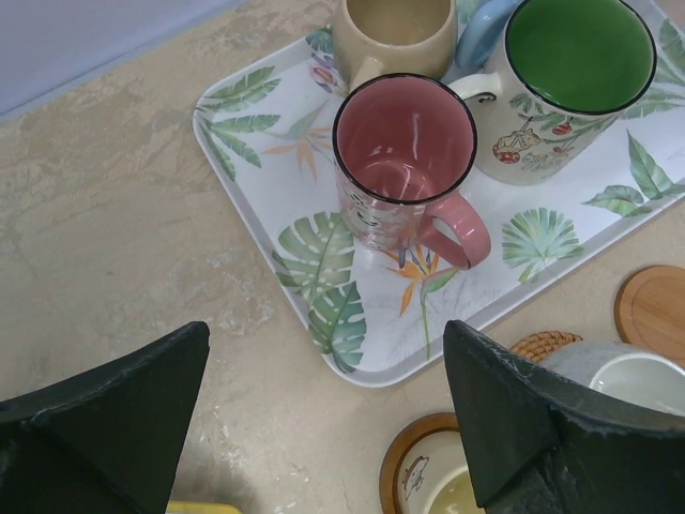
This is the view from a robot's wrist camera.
Query: How far is pixel (221,308) from where the picture was taken?
Result: 34.8 cm
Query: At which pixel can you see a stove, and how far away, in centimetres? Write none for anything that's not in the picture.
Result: none
Query: Please report the distance between the lens and the dark red cup. Write none for anything that's not in the picture.
Result: 29.3 cm
Query: Tell me the distance from the camera to pixel (663,32).
Result: 40.4 cm
